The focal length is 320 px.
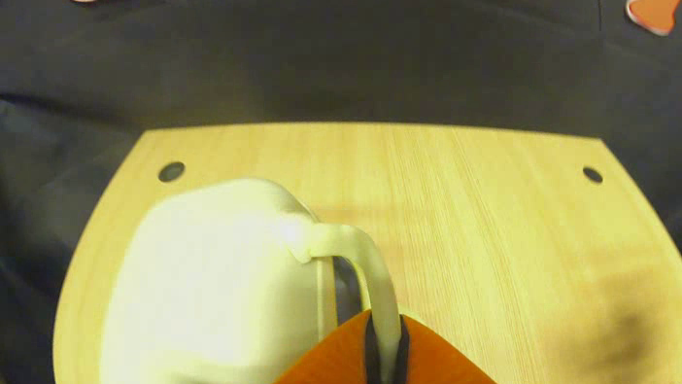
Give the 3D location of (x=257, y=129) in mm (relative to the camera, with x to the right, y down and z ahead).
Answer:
(-181, -150, 641)

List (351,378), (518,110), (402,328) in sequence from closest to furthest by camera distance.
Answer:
(351,378) → (402,328) → (518,110)

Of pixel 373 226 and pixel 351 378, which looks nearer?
pixel 351 378

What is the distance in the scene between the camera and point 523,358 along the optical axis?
11.40 inches

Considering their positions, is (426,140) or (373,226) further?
(426,140)

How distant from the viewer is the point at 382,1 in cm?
33.0

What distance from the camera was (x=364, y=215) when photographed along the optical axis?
0.48 meters

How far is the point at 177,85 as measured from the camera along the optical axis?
0.49 meters

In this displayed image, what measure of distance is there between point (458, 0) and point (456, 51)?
98 millimetres

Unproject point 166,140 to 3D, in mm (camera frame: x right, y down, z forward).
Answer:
(-409, -132, 633)

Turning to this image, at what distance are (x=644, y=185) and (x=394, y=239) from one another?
887mm

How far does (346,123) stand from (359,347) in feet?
1.90

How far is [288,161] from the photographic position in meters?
0.57

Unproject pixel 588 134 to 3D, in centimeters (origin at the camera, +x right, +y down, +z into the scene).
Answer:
(57.6, -15.8, 55.2)

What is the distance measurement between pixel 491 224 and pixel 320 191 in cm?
28.7

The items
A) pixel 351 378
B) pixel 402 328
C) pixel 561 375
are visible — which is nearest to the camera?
pixel 351 378

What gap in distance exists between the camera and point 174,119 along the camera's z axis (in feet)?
1.90

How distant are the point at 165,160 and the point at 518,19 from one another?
709 mm

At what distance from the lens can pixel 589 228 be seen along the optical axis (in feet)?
1.37

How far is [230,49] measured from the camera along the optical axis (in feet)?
1.38

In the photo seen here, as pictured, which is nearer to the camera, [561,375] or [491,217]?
[561,375]

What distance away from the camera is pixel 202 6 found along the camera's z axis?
338mm

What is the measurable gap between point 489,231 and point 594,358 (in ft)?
0.94
